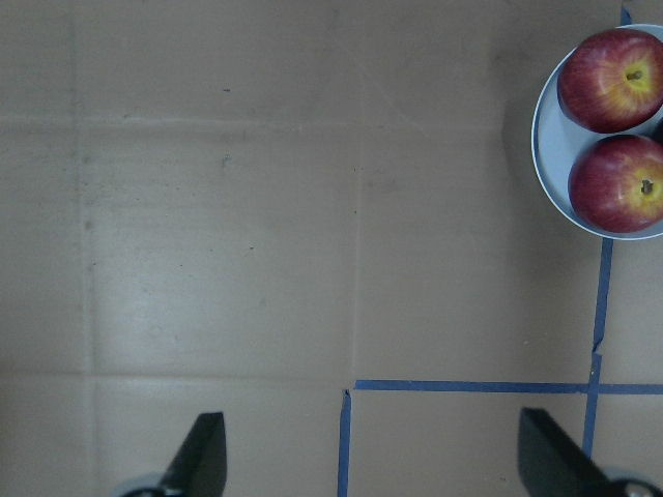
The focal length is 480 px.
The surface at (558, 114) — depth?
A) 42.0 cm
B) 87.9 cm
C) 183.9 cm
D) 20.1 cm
A
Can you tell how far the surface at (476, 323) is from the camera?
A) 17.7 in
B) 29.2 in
A
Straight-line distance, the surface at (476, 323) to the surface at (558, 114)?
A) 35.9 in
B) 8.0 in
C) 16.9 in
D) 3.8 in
B
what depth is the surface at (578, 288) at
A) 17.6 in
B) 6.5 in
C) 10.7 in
A
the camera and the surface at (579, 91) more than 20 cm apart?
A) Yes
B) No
A
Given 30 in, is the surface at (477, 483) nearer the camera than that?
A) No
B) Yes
B
